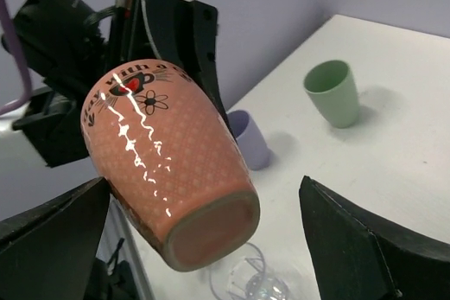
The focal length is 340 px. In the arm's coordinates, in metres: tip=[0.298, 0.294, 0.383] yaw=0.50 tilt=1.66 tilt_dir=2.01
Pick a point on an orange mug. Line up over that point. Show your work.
Orange mug: pixel (157, 137)
Spot straight below the gripper: (202, 185)
Error right in the image: about -0.003 m
Error up in the image: about 0.007 m
Image right, in the arm's axes = (cos(yaw), sin(yaw)) = (cos(0.50), sin(0.50)) = (0.878, 0.479)
Image up, in the arm's axes = (-sin(yaw), cos(yaw)) = (-0.479, 0.878)
Move = error right * image right + error up * image up = -0.003 * (0.878, 0.479) + 0.007 * (-0.479, 0.878) = (-0.006, 0.005) m
Target = tip + move = (0.298, 0.294) + (-0.006, 0.005) = (0.292, 0.299) m
Distance to move = sqrt((-0.006)^2 + 0.005^2) = 0.008 m
Already lined up (within 0.02 m)? 0.008 < 0.02, so yes
